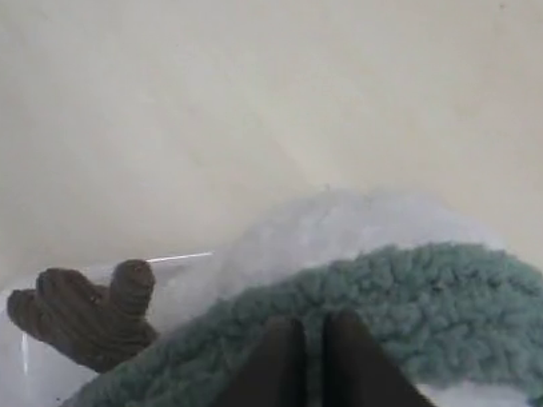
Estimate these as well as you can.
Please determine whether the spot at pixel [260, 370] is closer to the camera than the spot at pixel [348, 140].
Yep
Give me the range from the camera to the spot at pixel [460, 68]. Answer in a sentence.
The spot at pixel [460, 68] has a depth from the camera of 36.2 centimeters.
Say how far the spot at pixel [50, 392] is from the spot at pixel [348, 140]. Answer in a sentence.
The estimated distance from the spot at pixel [348, 140] to the spot at pixel [50, 392] is 19.7 centimeters.
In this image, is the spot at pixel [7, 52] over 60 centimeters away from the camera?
Nope
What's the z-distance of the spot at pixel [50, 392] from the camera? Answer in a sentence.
The estimated depth of the spot at pixel [50, 392] from the camera is 32.5 centimeters.
